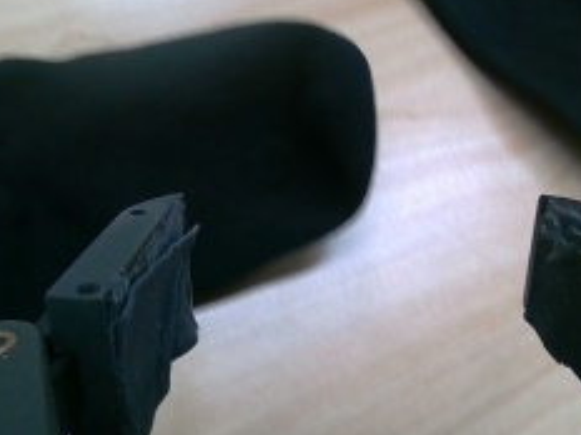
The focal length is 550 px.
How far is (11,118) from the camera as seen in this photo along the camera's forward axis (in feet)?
0.517

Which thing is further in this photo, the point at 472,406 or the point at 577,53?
the point at 577,53

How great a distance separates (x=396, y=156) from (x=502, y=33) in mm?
69

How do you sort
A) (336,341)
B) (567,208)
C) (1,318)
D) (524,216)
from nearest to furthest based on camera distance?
1. (567,208)
2. (1,318)
3. (336,341)
4. (524,216)

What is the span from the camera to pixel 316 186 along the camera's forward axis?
0.167m

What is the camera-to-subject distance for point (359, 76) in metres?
0.179

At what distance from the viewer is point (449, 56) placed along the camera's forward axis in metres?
0.201

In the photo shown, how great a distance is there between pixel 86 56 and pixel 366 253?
0.348ft

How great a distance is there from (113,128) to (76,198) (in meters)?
0.024

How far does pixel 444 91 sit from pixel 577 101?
0.151 feet

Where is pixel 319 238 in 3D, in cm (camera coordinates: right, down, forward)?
(0.9, 0.6, 16.2)

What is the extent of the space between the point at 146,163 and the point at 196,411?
0.071 meters

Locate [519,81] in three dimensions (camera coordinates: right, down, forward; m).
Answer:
(0.082, -0.049, 0.193)

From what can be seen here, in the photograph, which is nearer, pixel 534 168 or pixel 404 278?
pixel 404 278

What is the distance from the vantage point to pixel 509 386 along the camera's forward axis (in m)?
0.158

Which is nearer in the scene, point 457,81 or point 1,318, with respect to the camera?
point 1,318

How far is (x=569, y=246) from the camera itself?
8.8 centimetres

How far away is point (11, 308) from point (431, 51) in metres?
0.161

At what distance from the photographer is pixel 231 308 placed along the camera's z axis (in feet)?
0.498

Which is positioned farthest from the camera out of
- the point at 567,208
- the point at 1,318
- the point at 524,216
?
the point at 524,216

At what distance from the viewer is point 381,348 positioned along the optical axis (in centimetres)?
15.5

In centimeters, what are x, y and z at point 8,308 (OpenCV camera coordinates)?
(-6.9, 2.2, 13.4)

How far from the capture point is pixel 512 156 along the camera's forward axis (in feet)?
0.620
